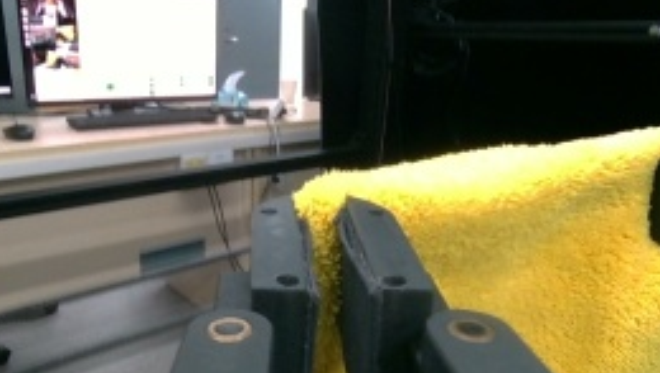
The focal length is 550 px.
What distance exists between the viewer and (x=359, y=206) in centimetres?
10.5

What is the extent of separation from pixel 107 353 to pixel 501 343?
1.855 metres

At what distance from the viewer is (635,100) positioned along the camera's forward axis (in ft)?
3.929

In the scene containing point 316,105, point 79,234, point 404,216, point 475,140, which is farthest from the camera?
point 316,105

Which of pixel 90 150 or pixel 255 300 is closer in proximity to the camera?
pixel 255 300

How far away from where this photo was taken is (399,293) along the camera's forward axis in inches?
3.03

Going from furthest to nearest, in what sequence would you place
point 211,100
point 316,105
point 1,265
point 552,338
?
1. point 316,105
2. point 211,100
3. point 1,265
4. point 552,338

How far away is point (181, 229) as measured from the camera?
61.38 inches

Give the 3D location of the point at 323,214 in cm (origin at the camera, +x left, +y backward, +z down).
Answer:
(0.2, -10.9, 0.6)

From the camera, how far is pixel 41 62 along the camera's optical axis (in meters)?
1.504

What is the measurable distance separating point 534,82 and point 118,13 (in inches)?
45.62

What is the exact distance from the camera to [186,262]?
159.3cm

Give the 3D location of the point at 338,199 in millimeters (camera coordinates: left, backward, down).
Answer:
(-1, -113, 3)

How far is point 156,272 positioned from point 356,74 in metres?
0.785

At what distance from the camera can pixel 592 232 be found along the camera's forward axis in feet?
0.539

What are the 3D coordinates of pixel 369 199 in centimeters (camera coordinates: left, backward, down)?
(-0.8, -11.8, 0.3)

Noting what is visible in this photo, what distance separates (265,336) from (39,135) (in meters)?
1.484

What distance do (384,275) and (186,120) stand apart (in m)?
1.637

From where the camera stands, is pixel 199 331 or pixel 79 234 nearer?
pixel 199 331

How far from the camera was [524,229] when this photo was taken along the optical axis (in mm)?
148

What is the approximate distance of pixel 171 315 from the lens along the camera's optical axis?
194.9 centimetres

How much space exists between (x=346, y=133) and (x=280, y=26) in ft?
13.416
